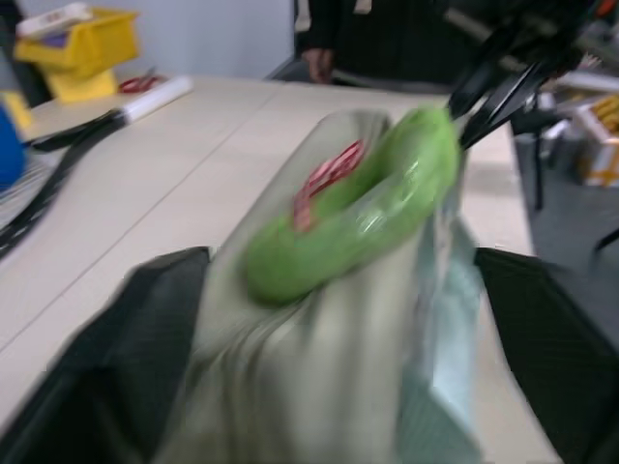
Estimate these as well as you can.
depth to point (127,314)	63 millimeters
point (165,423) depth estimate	71 millimeters
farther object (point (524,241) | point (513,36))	point (524,241)
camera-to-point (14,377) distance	252 millimeters
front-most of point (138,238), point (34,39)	point (138,238)
